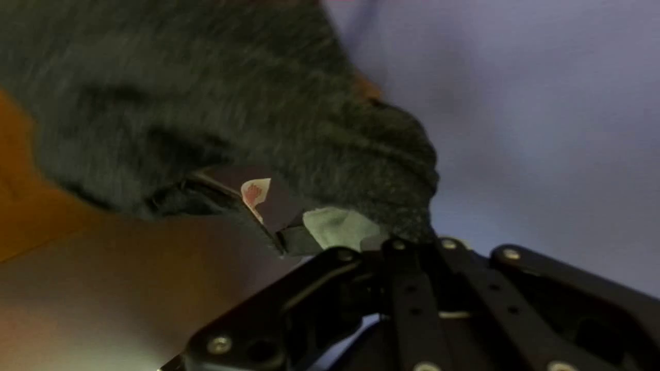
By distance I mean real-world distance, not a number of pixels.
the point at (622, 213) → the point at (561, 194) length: 4.5 centimeters
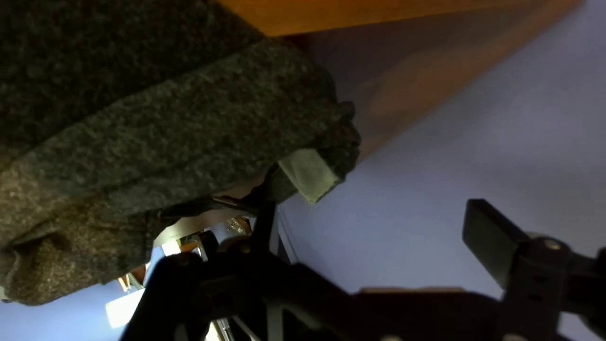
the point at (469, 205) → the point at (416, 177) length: 24.6 centimeters
